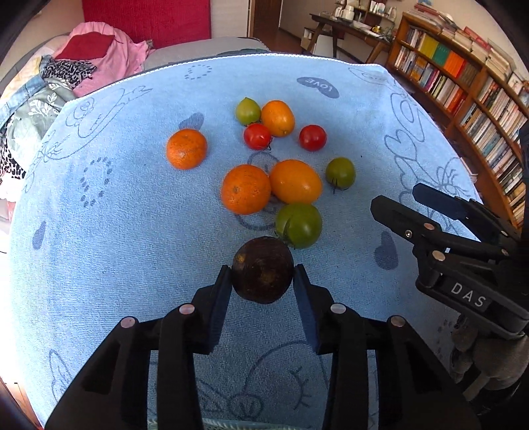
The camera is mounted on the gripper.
1. In a 1x2 grid whose cells are indexed by increasing x, which cell contains the blue patterned towel at (132, 215), column 0 or column 1?
column 0
2. Which way should the blue patterned towel at (132, 215) be pushed to move it toward the middle of the photo, right or left?
right
